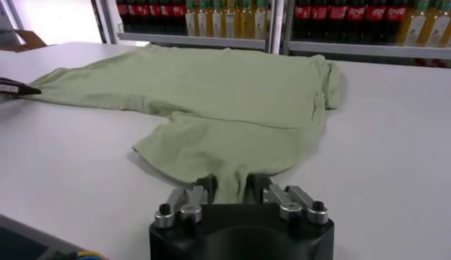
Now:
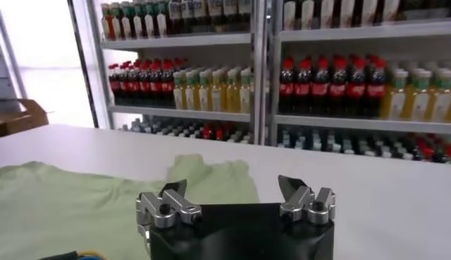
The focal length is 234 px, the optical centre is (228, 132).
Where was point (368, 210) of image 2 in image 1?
[383, 98]
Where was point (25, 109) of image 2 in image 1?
[24, 42]
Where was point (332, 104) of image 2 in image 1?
[349, 29]
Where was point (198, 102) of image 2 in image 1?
[211, 27]
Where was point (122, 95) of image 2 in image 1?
[131, 20]
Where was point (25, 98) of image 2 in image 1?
[22, 29]
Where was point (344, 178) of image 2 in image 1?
[362, 79]
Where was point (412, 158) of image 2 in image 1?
hidden
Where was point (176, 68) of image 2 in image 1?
out of view
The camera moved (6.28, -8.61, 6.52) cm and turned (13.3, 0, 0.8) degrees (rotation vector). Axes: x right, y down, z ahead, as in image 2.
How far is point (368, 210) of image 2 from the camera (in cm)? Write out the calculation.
Same point in image 1: (383, 98)
Lens distortion: small
With the camera's turn undone = (383, 98) rotated by (-13.3, 0, -0.8) degrees = (382, 150)
Shift in y = 150 - 210 = -60 px
Pixels from centre = 150 - 132 = 18 px
Depth = (focal length * move down - pixels from centre * move ahead) / shift = (234 * (-8.61) - 18 * 6.52) / (-60) = (-2014.74 - 117.36) / (-60) = -2132.1 / (-60) = 35.5 cm
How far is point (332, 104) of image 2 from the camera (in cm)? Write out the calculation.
Same point in image 1: (349, 29)
Lens distortion: small
With the camera's turn undone = (349, 29) rotated by (-13.3, 0, -0.8) degrees = (340, 87)
Shift in y = 87 - 104 = -17 px
Pixels from centre = 87 - 132 = -45 px
Depth = (focal length * move down - pixels from centre * move ahead) / shift = (234 * (-8.61) - (-45) * 6.52) / (-17) = (-2014.74 - (-293.4)) / (-17) = -1721.34 / (-17) = 101.3 cm
